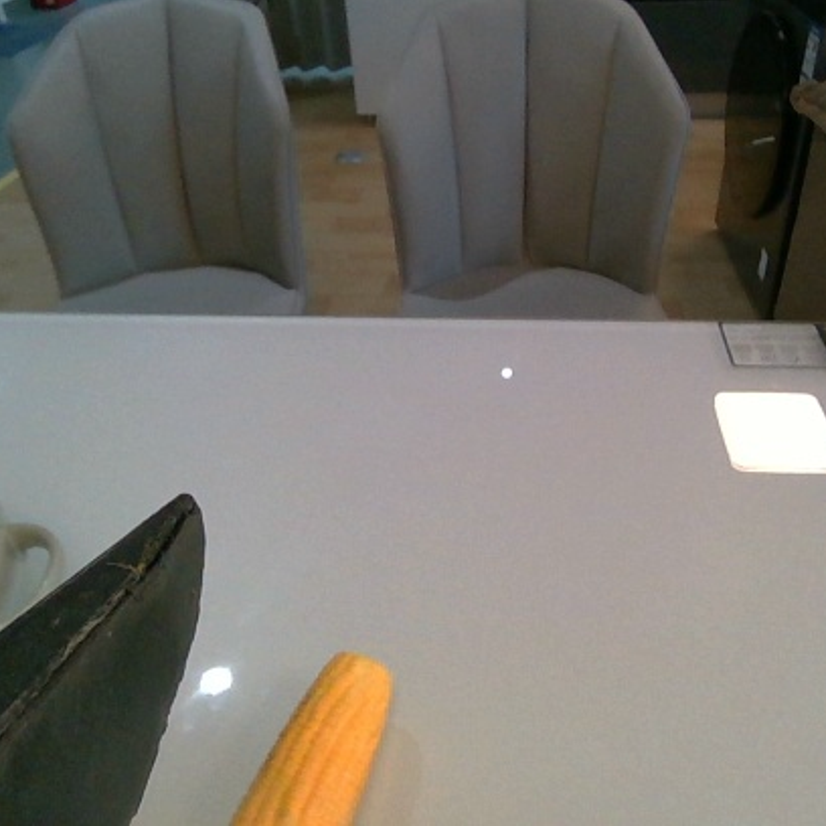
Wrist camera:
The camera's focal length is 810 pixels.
[INFO] the corn ahead of fingertips along the approach axis: 153 millimetres
[INFO] the corn height off gripper centerline, wrist view: down: 272 millimetres
[INFO] the corn left/right of gripper: left
